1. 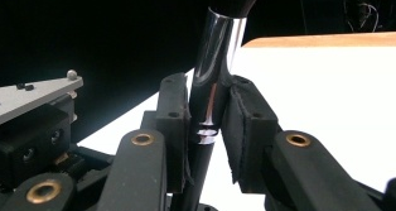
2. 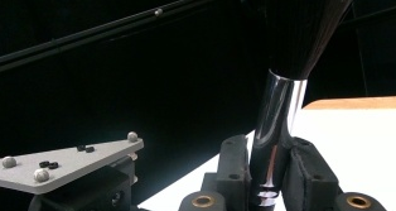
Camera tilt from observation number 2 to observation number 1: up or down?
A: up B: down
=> B
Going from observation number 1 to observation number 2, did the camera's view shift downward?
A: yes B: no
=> B
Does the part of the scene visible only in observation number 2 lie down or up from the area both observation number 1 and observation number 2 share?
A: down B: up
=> B
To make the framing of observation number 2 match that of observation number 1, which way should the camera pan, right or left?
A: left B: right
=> B
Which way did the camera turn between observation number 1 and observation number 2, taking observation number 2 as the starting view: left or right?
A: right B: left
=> A
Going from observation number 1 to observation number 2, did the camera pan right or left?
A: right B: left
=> B
